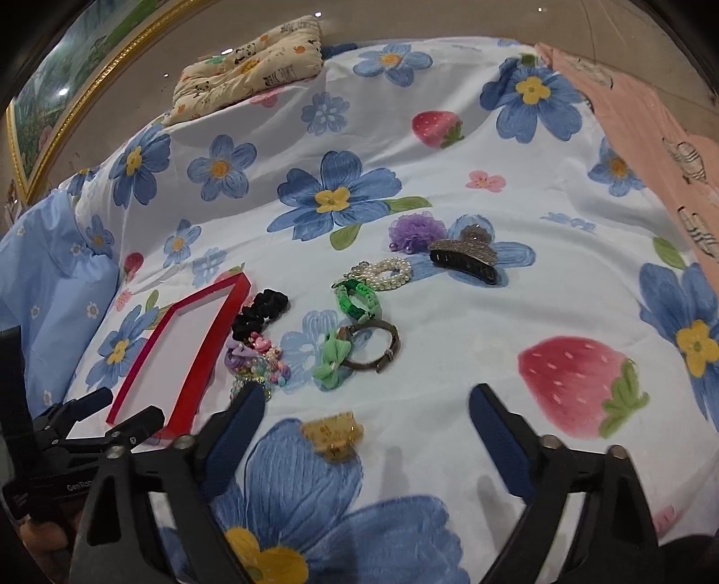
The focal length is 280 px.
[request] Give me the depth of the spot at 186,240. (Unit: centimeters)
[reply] 59
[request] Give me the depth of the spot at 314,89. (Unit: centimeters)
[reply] 47
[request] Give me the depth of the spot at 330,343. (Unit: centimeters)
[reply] 25
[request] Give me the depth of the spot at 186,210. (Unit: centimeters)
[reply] 57
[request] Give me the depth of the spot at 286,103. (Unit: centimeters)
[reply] 48
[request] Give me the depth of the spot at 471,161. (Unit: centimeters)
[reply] 49
